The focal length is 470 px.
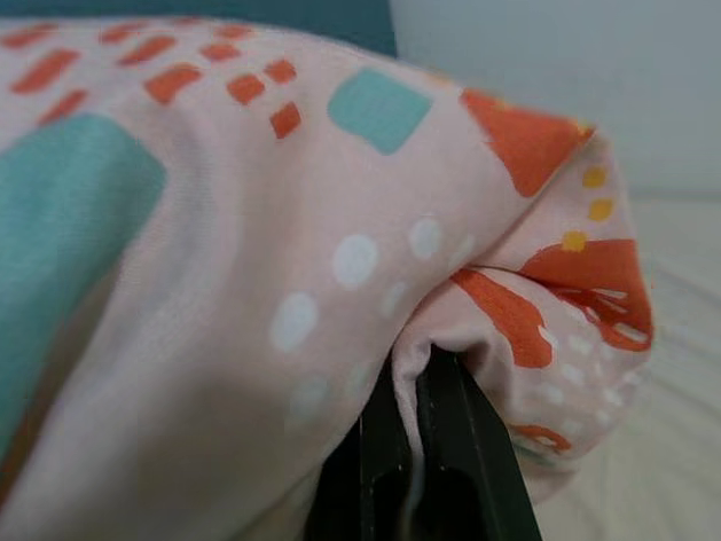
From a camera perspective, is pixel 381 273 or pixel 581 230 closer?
pixel 381 273

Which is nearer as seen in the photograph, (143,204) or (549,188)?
(143,204)

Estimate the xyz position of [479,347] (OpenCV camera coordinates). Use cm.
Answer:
(2.1, 1.4, 8.2)

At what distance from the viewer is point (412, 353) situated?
0.242 feet

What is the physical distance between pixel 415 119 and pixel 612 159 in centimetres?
4.6

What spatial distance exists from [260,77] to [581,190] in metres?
0.066

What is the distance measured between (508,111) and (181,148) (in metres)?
0.053

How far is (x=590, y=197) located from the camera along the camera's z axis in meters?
0.095

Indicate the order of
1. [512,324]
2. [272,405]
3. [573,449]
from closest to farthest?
1. [272,405]
2. [512,324]
3. [573,449]

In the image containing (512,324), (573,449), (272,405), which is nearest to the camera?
(272,405)

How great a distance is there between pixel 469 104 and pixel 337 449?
58 millimetres

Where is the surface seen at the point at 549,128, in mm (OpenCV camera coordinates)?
(32, -24, 79)

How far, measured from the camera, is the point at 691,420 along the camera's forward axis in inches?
12.90

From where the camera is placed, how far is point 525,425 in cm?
10.0

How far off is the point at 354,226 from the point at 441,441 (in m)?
0.032

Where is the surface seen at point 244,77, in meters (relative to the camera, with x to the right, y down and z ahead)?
(-0.017, -0.028, 0.066)

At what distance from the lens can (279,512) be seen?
0.063m

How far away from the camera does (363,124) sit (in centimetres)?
7.1

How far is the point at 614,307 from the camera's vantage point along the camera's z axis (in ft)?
0.352

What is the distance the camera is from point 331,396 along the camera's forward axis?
61mm

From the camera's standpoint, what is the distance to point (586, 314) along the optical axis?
4.30 inches

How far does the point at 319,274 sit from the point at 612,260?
0.071m

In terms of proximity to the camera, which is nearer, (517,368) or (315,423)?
(315,423)
